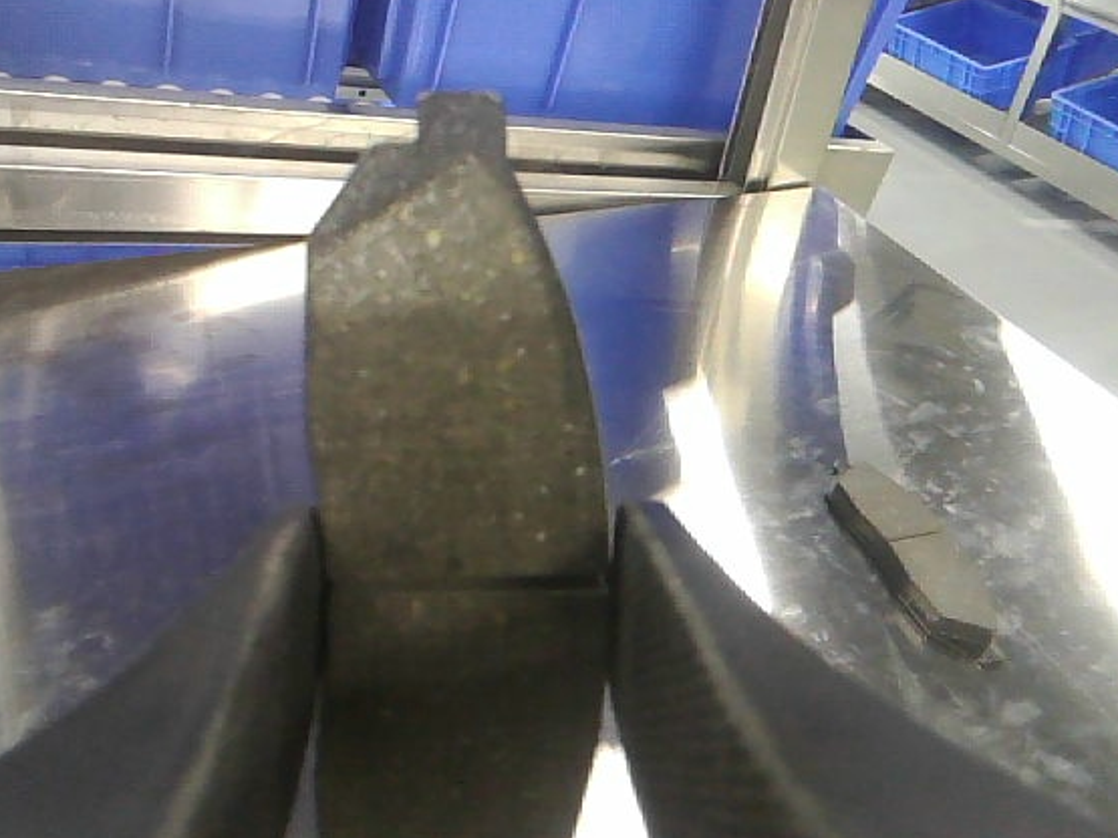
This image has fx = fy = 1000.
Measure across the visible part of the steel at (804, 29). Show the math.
Real span: about 7.3 cm
Endpoints: (764, 19), (857, 43)
Span in the image = sqrt((857 - 764)^2 + (43 - 19)^2) = 96 px
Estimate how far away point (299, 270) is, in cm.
62.3
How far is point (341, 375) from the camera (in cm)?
10.9
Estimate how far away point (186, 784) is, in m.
0.064
